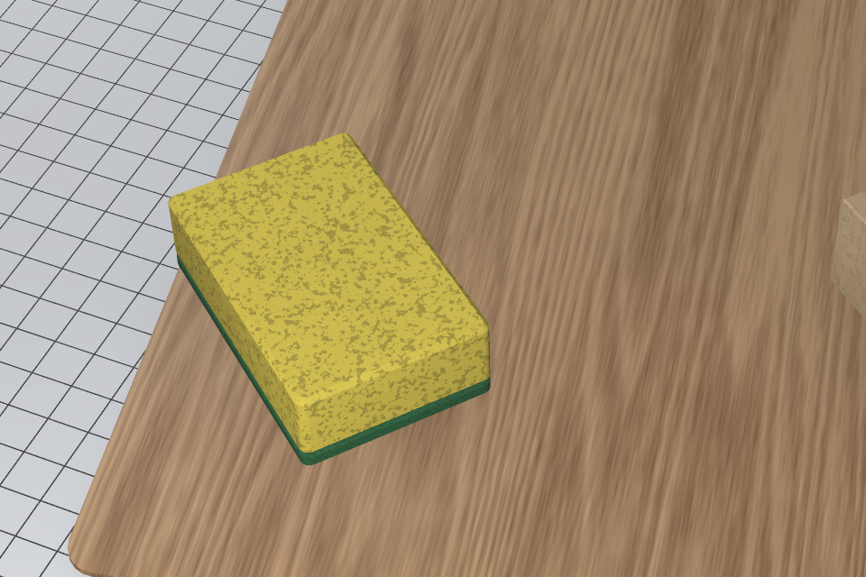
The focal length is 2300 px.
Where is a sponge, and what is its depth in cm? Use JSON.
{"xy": [330, 297], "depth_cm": 80.2}
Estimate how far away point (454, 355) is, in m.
0.792
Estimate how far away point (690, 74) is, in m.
0.928
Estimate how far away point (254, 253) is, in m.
0.818
